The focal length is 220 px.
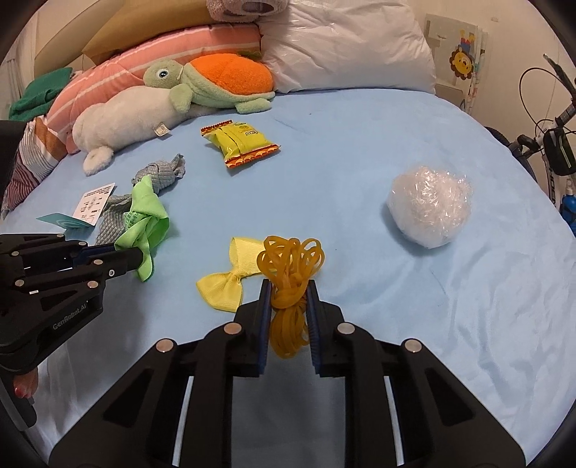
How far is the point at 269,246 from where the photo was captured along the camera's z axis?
0.434 feet

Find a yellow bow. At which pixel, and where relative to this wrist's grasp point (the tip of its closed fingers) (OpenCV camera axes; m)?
[230, 284], offset (-0.041, 0.000, 0.020)

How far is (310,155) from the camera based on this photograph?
0.799ft

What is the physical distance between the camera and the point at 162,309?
0.138m

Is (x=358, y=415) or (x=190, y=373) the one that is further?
(x=190, y=373)

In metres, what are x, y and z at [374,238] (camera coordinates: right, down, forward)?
(0.071, 0.006, 0.171)

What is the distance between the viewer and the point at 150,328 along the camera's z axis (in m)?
0.129

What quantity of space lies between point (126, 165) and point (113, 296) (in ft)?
0.751

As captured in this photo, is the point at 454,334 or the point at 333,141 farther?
the point at 333,141

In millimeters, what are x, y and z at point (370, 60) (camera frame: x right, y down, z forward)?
(176, -363, 340)

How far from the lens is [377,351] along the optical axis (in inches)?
2.54

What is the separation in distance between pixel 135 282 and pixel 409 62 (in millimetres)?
648

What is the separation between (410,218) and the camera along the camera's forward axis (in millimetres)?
150

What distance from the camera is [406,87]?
1.382 ft

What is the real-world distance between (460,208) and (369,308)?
104 millimetres

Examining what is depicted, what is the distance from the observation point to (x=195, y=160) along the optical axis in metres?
0.253

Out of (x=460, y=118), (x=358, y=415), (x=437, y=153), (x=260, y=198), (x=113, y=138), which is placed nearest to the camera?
(x=358, y=415)

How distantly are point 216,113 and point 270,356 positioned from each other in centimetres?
38.1
